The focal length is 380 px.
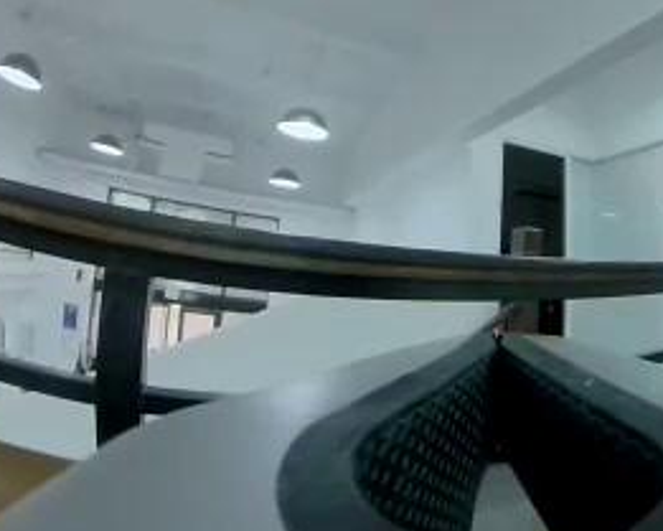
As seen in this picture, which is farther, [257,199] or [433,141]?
[257,199]

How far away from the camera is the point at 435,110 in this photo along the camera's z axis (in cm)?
406.0

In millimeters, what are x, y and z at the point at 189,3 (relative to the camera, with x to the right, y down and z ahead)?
(-2139, -3199, 4572)

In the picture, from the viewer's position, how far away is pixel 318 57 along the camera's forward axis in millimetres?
5283

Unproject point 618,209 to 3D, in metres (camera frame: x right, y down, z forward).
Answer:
(3.455, -0.536, 3.800)

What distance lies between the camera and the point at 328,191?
8.297 meters

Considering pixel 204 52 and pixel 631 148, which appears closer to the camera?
pixel 631 148

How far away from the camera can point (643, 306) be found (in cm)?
330.2

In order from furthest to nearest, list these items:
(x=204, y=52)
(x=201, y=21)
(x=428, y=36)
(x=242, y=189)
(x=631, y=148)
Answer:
(x=242, y=189) → (x=204, y=52) → (x=201, y=21) → (x=428, y=36) → (x=631, y=148)

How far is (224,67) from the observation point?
237.76 inches

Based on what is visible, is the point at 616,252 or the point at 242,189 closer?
the point at 616,252

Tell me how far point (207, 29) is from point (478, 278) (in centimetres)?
592.0

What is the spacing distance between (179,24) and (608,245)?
665.0 centimetres

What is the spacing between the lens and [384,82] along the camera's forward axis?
5630 millimetres

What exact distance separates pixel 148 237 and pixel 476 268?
1.505 ft

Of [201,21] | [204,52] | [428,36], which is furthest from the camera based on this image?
[204,52]

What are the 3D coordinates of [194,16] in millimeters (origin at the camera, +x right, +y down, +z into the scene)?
(-2124, -3169, 4818)

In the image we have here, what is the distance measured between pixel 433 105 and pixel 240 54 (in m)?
3.276

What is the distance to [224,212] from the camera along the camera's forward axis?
8.466 m

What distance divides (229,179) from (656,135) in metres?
7.541

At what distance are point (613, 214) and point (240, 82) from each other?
624.5 cm

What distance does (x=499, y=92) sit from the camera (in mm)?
2747

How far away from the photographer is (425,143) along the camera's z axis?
4265mm
